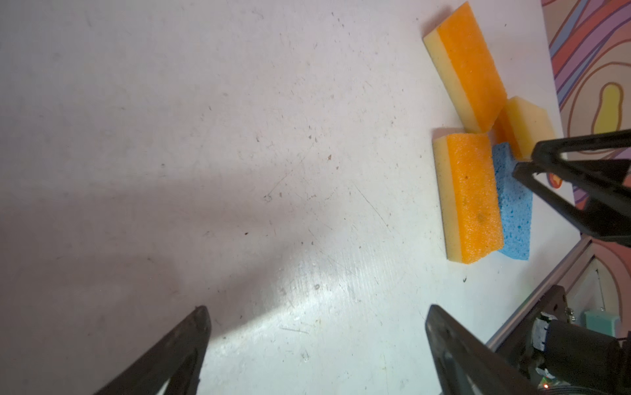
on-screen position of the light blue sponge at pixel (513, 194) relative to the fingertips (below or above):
above
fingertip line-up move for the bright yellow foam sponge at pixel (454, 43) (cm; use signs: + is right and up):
(+14.2, +11.5)
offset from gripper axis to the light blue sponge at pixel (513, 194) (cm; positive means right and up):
(+23.9, -3.1)
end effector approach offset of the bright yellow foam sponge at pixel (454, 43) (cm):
20.0
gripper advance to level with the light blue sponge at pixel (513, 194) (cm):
17.3
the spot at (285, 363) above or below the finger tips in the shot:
below
